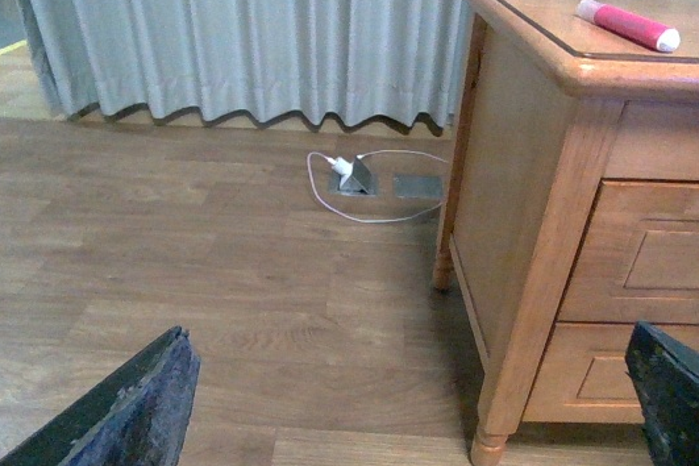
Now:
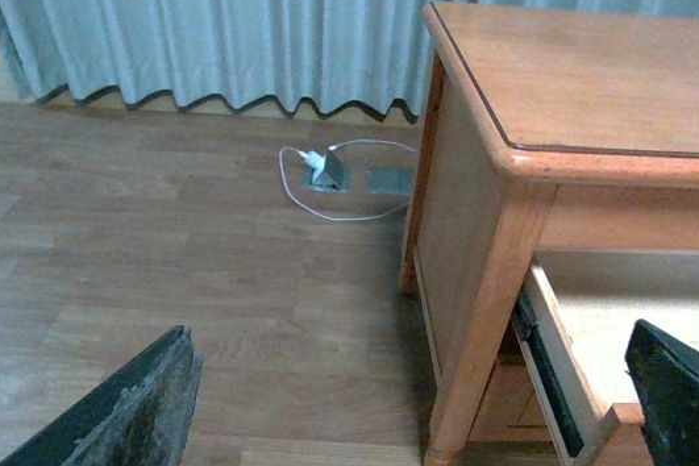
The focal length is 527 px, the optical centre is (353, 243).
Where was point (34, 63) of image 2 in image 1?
[67, 82]
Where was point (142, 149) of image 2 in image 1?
[170, 159]
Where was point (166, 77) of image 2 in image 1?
[194, 92]
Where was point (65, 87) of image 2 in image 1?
[95, 105]
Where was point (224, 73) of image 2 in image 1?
[251, 88]
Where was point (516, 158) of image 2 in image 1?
[584, 67]
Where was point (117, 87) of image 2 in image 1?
[146, 104]
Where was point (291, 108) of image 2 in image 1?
[316, 122]
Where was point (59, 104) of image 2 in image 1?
[90, 121]
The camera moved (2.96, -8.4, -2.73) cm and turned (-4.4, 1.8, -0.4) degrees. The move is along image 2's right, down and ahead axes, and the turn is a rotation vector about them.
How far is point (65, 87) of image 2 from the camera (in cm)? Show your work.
In image 1: (95, 105)
Lens distortion: small
Without the rotation = (95, 105) rotated by (4.4, -1.8, 0.4) degrees = (69, 56)
Shift in y = 56 - 87 = -31 px
Pixels from centre = 56 - 243 = -187 px
Depth = (focal length * move down - pixels from centre * move ahead) / shift = (527 * (-8.4) - (-187) * (-2.73)) / (-31) = (-4426.8 - 510.51) / (-31) = -4937.31 / (-31) = 159.3 cm
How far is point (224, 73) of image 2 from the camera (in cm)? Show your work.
In image 1: (251, 88)
Lens distortion: small
Without the rotation = (251, 88) rotated by (4.4, -1.8, 0.4) degrees = (232, 41)
Shift in y = 41 - 73 = -32 px
Pixels from centre = 41 - 243 = -202 px
Depth = (focal length * move down - pixels from centre * move ahead) / shift = (527 * (-8.4) - (-202) * (-2.73)) / (-32) = (-4426.8 - 551.46) / (-32) = -4978.26 / (-32) = 155.6 cm
